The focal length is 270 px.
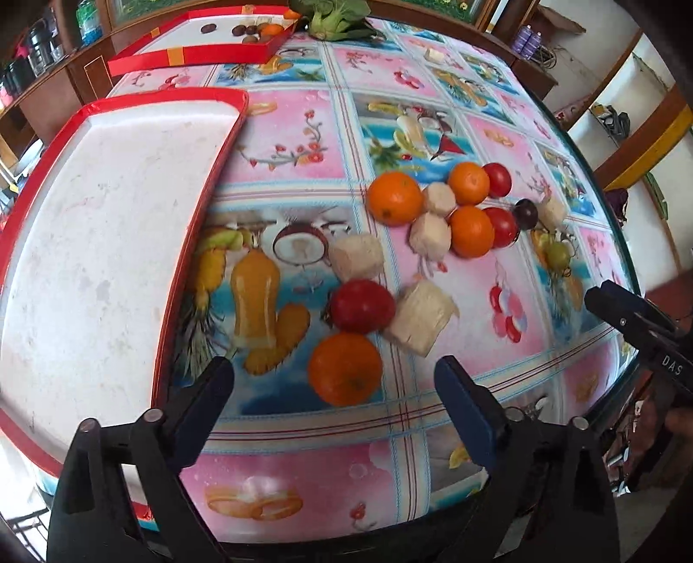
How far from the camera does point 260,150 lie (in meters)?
0.184

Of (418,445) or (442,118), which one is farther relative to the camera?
(442,118)

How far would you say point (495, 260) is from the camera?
0.596 ft

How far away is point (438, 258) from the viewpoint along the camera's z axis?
16.3 cm

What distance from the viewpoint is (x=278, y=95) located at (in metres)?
0.210

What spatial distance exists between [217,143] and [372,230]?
140 mm

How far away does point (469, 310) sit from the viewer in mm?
163

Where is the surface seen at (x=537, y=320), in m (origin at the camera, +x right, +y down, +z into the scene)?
(0.166, 0.030, 0.169)

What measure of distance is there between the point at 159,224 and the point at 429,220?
173 mm

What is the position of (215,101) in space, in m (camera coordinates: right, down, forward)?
(-0.101, -0.157, 0.174)

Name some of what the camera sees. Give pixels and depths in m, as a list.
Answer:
- red tray (182, 277): 0.121 m
- orange (345, 368): 0.112 m

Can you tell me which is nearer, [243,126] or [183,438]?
[183,438]

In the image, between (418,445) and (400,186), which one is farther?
(400,186)

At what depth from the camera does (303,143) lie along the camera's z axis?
191 millimetres

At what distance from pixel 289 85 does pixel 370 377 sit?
277 mm

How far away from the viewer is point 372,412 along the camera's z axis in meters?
0.133

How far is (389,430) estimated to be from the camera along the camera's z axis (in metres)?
0.130

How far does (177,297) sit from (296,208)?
0.308 ft
